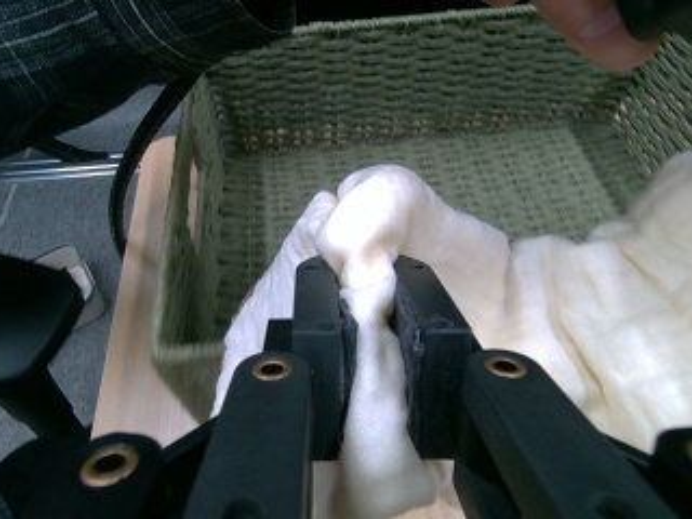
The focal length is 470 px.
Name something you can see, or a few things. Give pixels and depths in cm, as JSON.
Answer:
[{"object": "basket", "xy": [424, 87], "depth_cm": 40.9}]

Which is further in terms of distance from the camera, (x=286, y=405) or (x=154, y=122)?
(x=154, y=122)

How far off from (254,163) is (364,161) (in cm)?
10.0

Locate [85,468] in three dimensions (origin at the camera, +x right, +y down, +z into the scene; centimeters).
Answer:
(-3.1, 2.4, 5.3)

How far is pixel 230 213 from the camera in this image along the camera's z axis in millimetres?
387

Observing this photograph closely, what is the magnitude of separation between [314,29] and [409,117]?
0.119m

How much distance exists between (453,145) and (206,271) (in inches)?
10.10

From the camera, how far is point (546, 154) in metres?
0.436

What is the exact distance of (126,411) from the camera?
300 mm

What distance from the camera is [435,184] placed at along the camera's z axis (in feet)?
1.356

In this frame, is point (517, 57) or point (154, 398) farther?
point (517, 57)

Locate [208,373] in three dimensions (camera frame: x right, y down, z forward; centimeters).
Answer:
(-6.5, 5.4, 22.0)

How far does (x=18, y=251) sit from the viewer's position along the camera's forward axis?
3.710ft

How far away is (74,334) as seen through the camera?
1.012m

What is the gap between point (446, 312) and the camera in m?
0.082

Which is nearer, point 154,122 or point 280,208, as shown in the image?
point 154,122

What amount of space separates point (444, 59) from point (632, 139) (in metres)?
0.190

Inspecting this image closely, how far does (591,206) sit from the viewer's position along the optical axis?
40.3 cm
